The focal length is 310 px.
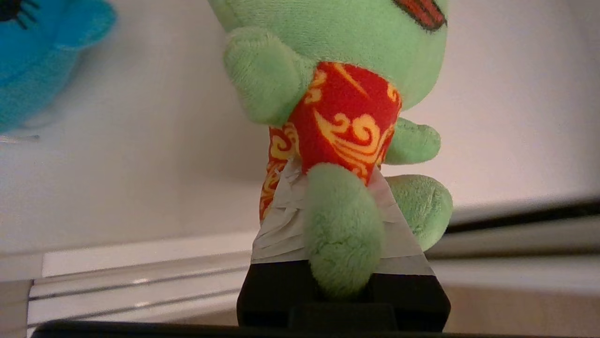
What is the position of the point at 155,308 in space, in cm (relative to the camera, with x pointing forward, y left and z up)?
(56.4, 27.1, -25.3)

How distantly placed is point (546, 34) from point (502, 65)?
0.17m

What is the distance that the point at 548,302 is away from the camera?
1010mm

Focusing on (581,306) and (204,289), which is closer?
(204,289)

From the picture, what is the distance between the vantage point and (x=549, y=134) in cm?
35.7

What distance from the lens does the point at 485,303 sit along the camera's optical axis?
0.92 meters

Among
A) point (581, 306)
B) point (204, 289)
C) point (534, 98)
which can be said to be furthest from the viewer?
point (581, 306)

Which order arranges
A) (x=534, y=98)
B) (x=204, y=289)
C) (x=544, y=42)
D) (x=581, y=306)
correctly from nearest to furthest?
1. (x=534, y=98)
2. (x=544, y=42)
3. (x=204, y=289)
4. (x=581, y=306)

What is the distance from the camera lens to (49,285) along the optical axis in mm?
512

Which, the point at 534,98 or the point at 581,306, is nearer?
the point at 534,98

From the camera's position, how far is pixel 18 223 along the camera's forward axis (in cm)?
19.1

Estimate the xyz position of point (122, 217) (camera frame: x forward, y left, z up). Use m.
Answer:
(0.205, 0.121, -0.030)

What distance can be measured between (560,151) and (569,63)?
7.33 inches

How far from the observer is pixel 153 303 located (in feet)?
1.86

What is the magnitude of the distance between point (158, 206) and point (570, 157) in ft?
1.45

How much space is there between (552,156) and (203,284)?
0.60m

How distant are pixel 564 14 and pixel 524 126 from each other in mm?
312

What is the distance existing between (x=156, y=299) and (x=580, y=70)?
800 mm

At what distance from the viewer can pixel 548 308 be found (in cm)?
99.9

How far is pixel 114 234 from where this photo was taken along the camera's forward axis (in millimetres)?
207

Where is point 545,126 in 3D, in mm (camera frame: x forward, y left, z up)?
(359, -294, 56)

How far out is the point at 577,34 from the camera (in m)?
0.48
